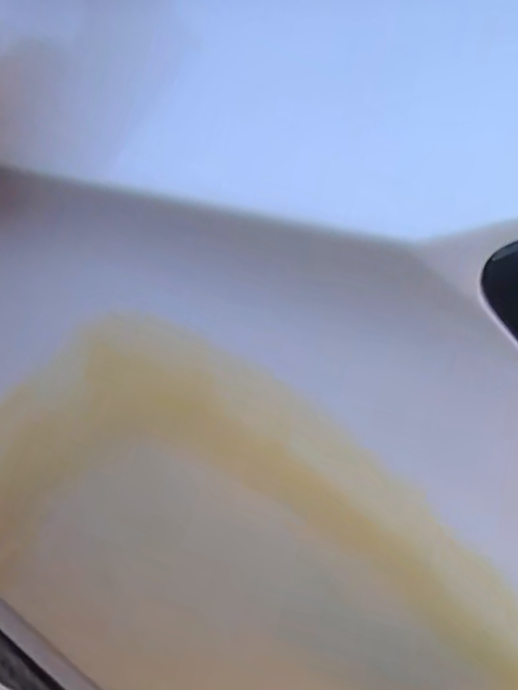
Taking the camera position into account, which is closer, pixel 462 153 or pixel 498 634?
pixel 498 634

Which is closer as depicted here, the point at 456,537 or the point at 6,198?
the point at 456,537

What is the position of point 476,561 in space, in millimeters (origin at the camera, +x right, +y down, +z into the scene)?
(72, 71, 227)

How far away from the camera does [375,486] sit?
0.241 m

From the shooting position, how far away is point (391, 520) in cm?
24.0

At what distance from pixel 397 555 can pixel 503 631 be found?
0.042m

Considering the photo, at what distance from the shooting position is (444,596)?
9.44 inches

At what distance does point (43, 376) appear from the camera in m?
0.320

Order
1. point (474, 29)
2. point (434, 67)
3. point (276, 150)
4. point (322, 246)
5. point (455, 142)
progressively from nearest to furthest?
point (322, 246), point (474, 29), point (434, 67), point (455, 142), point (276, 150)

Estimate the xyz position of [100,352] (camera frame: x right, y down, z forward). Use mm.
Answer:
(-66, 3, 298)

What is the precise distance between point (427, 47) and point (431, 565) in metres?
0.211

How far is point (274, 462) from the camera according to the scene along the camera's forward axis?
0.850ft

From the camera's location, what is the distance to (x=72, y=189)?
0.284 meters

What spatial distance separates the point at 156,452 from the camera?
0.950 ft

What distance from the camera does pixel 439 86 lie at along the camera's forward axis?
0.318 meters

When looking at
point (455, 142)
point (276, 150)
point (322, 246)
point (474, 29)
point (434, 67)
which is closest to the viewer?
point (322, 246)

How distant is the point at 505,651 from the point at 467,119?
240 mm

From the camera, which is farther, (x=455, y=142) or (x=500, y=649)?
(x=455, y=142)

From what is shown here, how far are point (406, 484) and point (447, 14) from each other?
0.175 meters

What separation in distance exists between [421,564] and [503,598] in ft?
0.093

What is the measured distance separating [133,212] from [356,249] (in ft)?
0.314

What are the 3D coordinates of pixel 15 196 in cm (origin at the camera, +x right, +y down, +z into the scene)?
(-10.6, -6.5, 31.0)

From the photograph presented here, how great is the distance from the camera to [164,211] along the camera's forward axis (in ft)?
0.848
